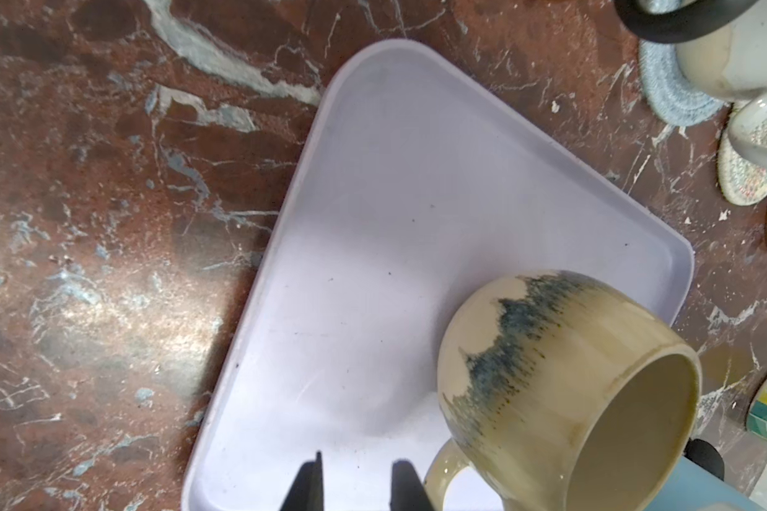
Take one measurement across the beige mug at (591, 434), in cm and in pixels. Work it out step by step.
Real size ~ 10.6 cm
Endpoints: (445, 418), (685, 445)
Size in the image = sqrt((685 - 445)**2 + (445 - 418)**2) = 242 px
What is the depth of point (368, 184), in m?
0.183
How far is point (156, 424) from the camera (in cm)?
17.3
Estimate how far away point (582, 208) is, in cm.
24.8
